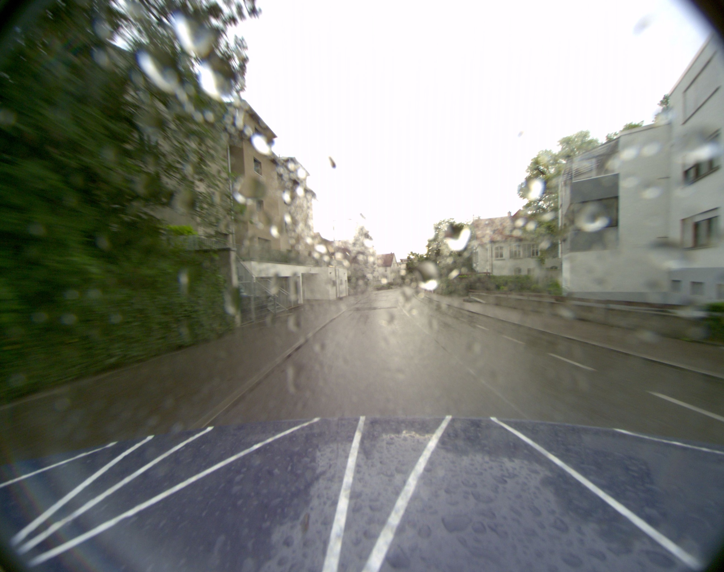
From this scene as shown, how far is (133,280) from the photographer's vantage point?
500 cm

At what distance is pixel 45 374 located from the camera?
3.58 metres

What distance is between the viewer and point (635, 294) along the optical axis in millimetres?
13259

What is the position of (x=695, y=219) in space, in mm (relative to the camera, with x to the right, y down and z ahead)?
(13659, -2846, 10446)

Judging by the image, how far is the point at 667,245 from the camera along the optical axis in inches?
493

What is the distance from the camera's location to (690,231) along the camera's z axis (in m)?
10.8

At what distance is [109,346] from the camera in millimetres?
4371

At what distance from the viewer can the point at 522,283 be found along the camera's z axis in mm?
27441

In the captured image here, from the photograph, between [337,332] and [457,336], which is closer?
[457,336]

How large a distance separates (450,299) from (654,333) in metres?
17.1

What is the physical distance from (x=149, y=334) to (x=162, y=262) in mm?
3321

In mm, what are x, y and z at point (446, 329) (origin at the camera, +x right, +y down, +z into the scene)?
(3012, 1482, 9222)

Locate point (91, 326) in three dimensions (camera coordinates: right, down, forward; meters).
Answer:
(-4.50, 0.61, 4.20)

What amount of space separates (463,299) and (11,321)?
77.3 feet

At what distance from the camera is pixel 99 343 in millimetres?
4301

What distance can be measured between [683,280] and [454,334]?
11704 mm

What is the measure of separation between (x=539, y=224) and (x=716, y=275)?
857 inches

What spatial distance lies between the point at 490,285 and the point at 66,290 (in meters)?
29.7

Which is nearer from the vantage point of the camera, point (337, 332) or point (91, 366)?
point (91, 366)

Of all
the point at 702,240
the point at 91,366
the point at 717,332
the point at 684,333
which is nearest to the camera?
the point at 91,366

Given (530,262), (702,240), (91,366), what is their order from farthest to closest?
(530,262), (702,240), (91,366)

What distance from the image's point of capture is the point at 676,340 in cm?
589
